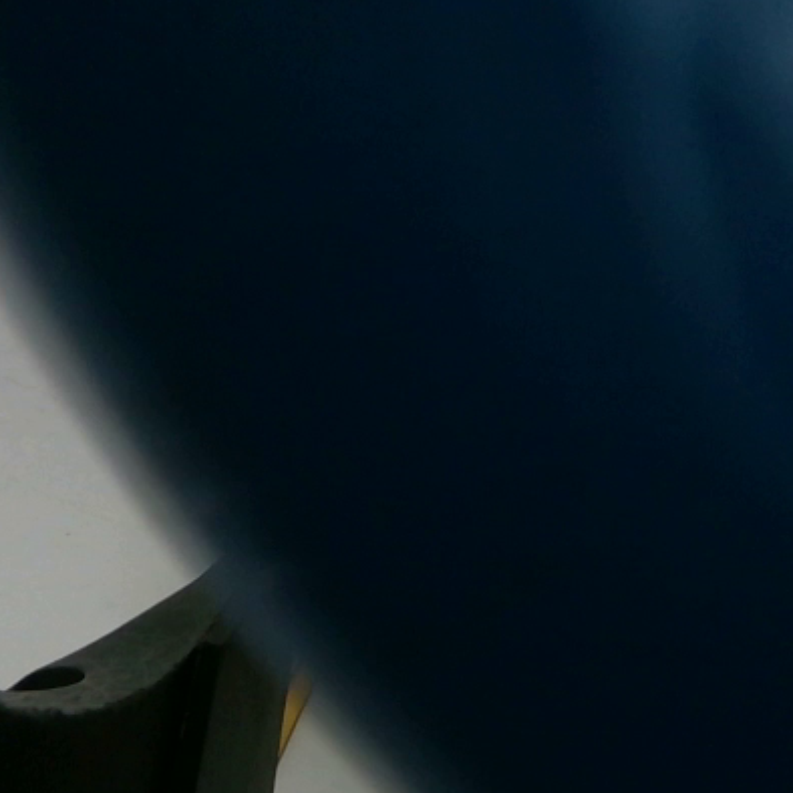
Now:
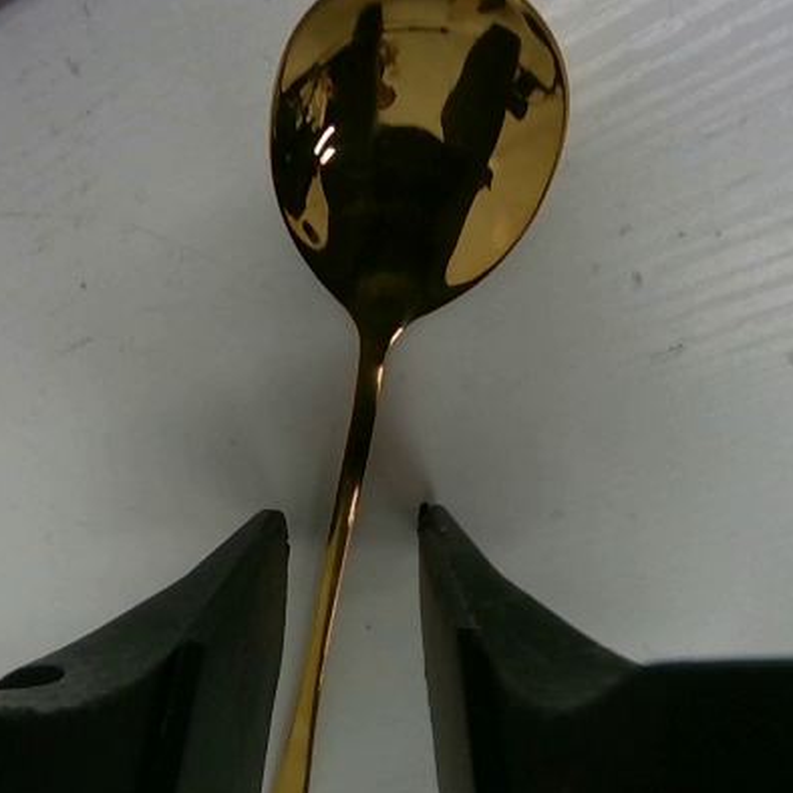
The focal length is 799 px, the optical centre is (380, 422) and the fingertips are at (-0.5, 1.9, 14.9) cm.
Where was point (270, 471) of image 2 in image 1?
[103, 553]
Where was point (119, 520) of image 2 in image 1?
out of view
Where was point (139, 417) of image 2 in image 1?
out of view
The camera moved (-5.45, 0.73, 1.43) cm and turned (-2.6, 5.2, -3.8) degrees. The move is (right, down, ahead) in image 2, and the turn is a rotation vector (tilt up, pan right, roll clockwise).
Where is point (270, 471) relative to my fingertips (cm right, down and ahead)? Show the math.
Same point in image 1: (103, 553)
Lens distortion: small
With the camera's turn undone = (103, 553) rotated by (2.6, -5.2, 3.8) degrees = (14, 499)
Parallax in x = 14 - 270 = -256 px
Pixels from centre = 14 - 380 = -366 px
Depth = (focal length · move right - pixels from centre · move ahead) / parallax = (799 · (-5.45) - (-366) · 1.43) / (-256) = (-4354.55 - (-523.38)) / (-256) = -3831.17 / (-256) = 15.0 cm
Right of the camera = (x - centre x) · depth / focal length = (270 - 380) · 15.0 / 799 = -2.1 cm
Down from the camera = (y - centre y) · depth / focal length = (471 - 422) · 15.0 / 799 = 0.9 cm
Offset = (right, down, depth) - fingertips = (-2.1, 0.9, 15.0) - (-0.5, 1.9, 14.9) = (-1.6, -1.0, 0.1) cm
Would the fingertips close on that exact spot? maybe
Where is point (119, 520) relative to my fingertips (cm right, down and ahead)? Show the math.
Same point in image 1: out of view, so can't triangulate
Depth ≈ 15.7 cm
Right of the camera = (x - centre x) · depth / focal length = (119 - 380) · 15.7 / 799 = -5.1 cm
Down from the camera = (y - centre y) · depth / focal length = (520 - 422) · 15.7 / 799 = 1.9 cm
Offset = (right, down, depth) - fingertips = (-5.1, 1.9, 15.7) - (-0.5, 1.9, 14.9) = (-4.6, 0.0, 0.8) cm
Would the fingertips close on that exact spot? maybe
